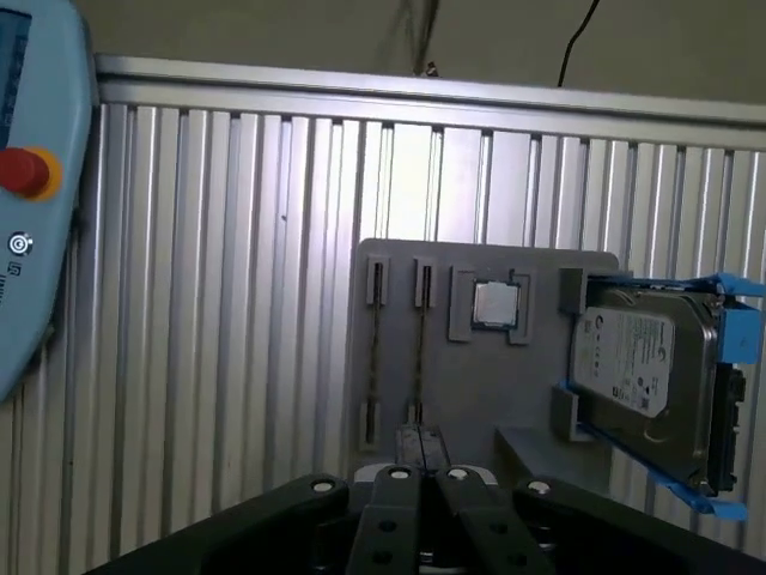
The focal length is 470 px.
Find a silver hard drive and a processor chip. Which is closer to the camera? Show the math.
Silver hard drive: pixel (646, 383), depth ≈ 27.2 cm
Processor chip: pixel (493, 303), depth ≈ 35.9 cm
Compare the depths: 27.2 < 35.9
Answer: silver hard drive
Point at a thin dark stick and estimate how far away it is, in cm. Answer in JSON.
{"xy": [419, 347], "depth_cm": 36.9}
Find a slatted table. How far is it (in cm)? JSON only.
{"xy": [241, 301], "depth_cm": 37.3}
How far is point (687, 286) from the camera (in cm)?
24.7
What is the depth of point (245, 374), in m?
0.376
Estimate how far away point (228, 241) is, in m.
0.374
